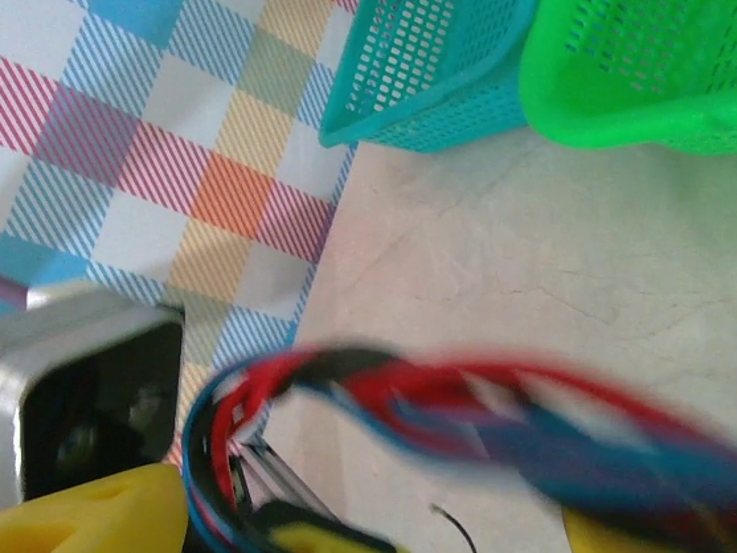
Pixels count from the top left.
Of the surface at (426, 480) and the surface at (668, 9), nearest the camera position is the surface at (668, 9).
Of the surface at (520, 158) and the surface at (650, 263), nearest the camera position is the surface at (650, 263).
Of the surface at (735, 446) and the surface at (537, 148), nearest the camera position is the surface at (735, 446).
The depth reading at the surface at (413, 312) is 18.4 inches.
